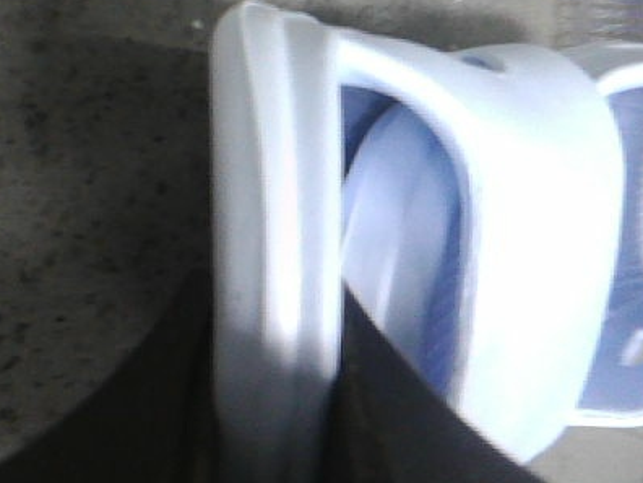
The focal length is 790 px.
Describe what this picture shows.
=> A blurry close-up shows a smooth, curved object with openings in it, resting against a dark, speckled surface.
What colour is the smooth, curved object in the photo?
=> It is white, with a bluish tint in the shaded parts.
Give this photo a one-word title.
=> Curves
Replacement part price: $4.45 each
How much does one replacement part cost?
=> One replacement part costs $4.45.
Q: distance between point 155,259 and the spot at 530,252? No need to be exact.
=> 73 mm.
